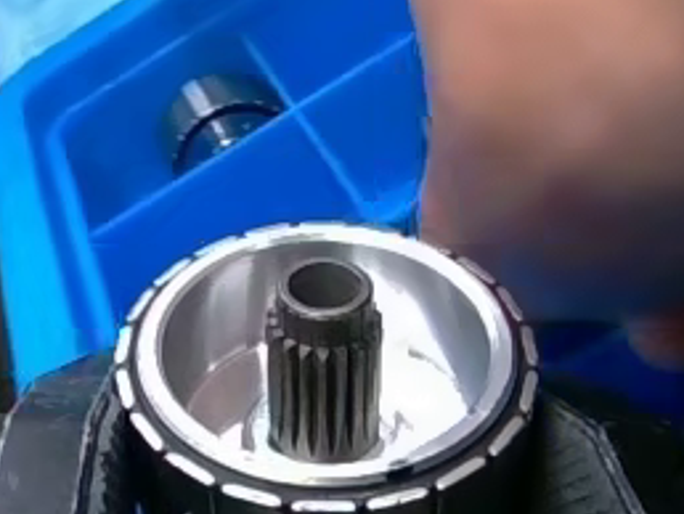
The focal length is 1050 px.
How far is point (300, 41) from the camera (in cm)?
26.8
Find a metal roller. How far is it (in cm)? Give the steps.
Position in the image: (330, 380)
Edge pixels: (121, 397), (518, 476)
Size in pixels = sqrt((518 - 121)^2 + (476 - 397)^2) = 405 px
Physical size: about 3.2 cm
Depth = focal length * physical size / size in pixels = 1050 * 3.2 / 405 = 8.3 cm
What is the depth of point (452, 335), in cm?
9.1
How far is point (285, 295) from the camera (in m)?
0.082
